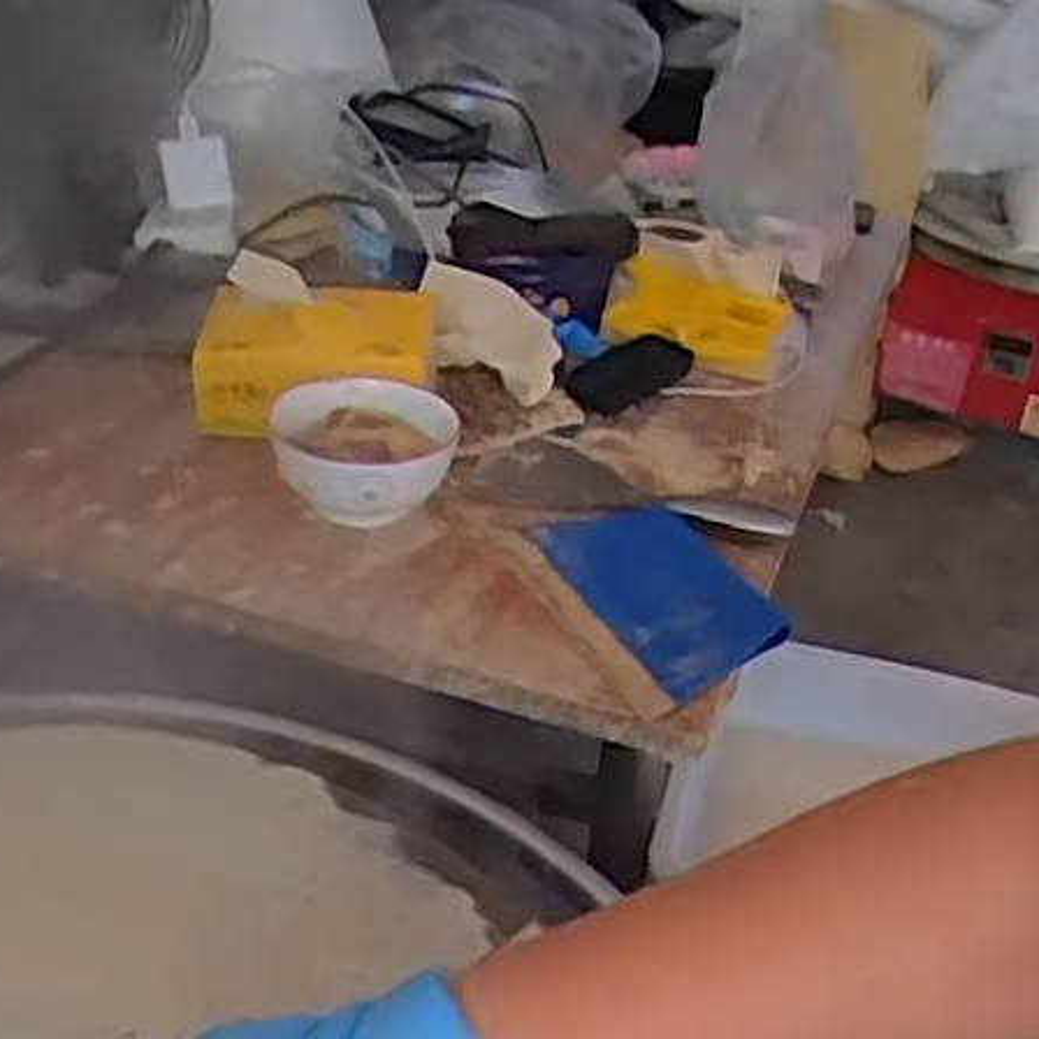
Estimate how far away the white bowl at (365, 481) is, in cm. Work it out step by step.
Edges: (270, 441), (458, 441)
Real span ≈ 12.5 cm
Apparent span = 458 − 270 = 188 px
Focal length ≈ 1380 px
Depth = focal length × real span / apparent span = 1380 × 12.5 / 188 = 91.8 cm
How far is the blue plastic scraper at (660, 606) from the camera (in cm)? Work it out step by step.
Edges: (557, 521), (709, 689)
Real span ≈ 14.3 cm
Apparent span = √((709 − 557)² + (689 − 521)²) = 227 px
Depth = focal length × real span / apparent span = 1380 × 14.3 / 227 = 86.9 cm
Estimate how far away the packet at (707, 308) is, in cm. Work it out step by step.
Edges: (610, 290), (777, 341)
Real span ≈ 15.2 cm
Apparent span = √((777 − 610)² + (341 − 290)²) = 175 px
Depth = focal length × real span / apparent span = 1380 × 15.2 / 175 = 119.9 cm
